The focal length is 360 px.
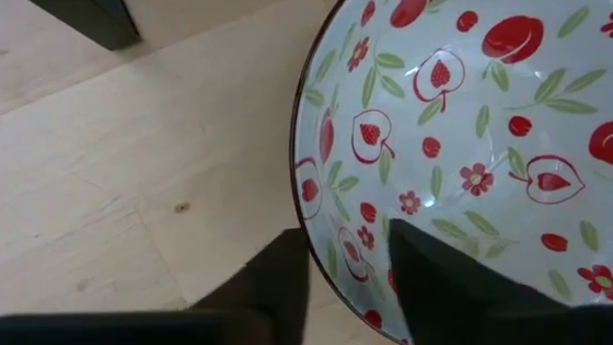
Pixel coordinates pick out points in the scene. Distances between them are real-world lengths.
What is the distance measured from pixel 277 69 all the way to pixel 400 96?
4.9 cm

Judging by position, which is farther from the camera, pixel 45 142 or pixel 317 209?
pixel 45 142

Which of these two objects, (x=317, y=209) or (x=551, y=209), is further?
(x=551, y=209)

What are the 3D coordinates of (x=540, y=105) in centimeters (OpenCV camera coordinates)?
(8.6, -2.5, 12.8)

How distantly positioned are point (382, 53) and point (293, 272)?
0.08m

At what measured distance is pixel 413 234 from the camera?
0.09 meters

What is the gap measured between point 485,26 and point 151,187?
0.449 ft

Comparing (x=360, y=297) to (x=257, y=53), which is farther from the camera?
(x=257, y=53)

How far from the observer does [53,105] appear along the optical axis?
0.421ft

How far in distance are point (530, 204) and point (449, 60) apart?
0.06 m

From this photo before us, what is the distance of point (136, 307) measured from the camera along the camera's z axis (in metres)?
0.14

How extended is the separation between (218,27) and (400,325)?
12.2cm

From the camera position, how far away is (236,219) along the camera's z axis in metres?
0.14

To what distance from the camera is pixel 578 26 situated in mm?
114

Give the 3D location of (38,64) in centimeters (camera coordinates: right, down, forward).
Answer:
(-9.5, -3.9, 12.6)

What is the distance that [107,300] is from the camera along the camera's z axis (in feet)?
0.46

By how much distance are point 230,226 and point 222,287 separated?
79 mm

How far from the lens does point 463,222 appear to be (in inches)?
5.33

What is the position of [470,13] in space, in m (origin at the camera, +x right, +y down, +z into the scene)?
(0.057, -0.055, 0.121)

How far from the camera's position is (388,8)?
11.0cm

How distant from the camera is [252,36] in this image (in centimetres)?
13.8
